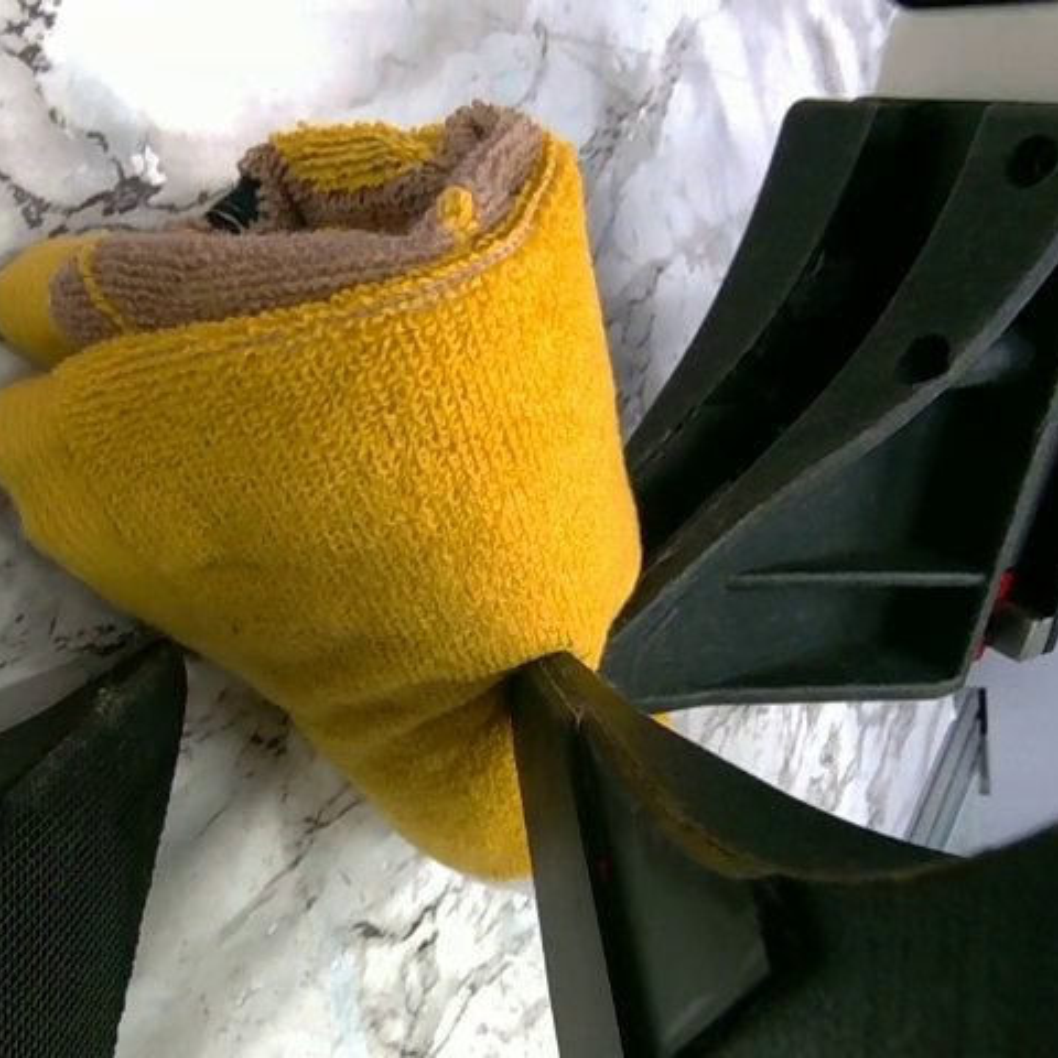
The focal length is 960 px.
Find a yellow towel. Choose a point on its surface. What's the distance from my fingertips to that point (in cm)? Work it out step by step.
Where the fingertips would meet: at (345, 660), depth ≈ 14.9 cm
Yellow towel: at (331, 441), depth ≈ 10.5 cm
Ahead = object depth − fingertip depth = 10.5 − 14.9 = -4.4 cm
Right of the fingertips ≈ 0.1 cm
Down from the fingertips ≈ -2.9 cm
Total distance = √(ahead² + right² + down²) = √((-4.4)² + 0.1² + (-2.9)²) = 5.3 cm
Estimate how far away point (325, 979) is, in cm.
18.3
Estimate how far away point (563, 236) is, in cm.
10.8
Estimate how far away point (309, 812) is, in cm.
17.8
